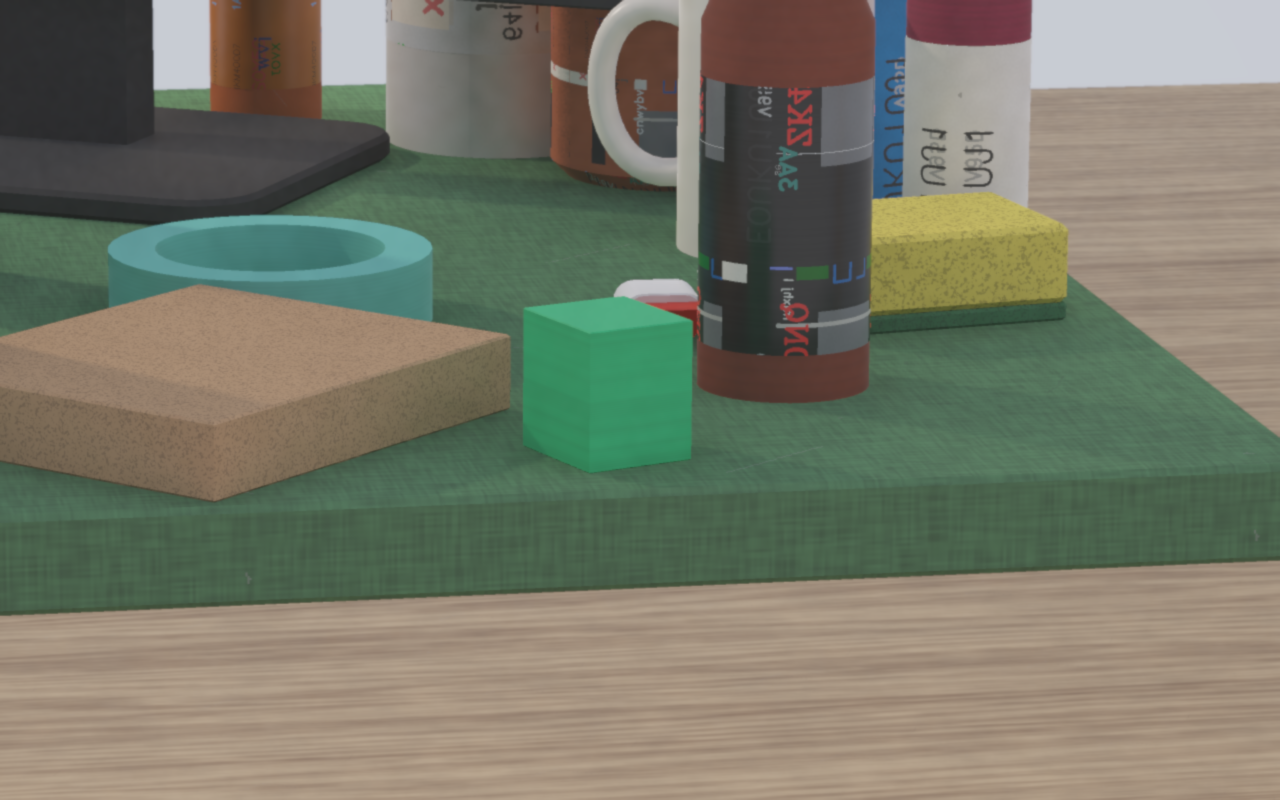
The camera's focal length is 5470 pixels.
Measured in 3D, the distance from point (342, 181) to the block at (607, 384) is 0.45 m.
Measured from the camera, point (342, 181) is 2.04 m away.
The box at (235, 389) lies at roughly 1.61 m from the camera.
Comparing point (545, 172) and point (253, 301), the smaller distance from the camera belongs to point (253, 301).
The range from the camera to point (550, 239) is 1.94 m.
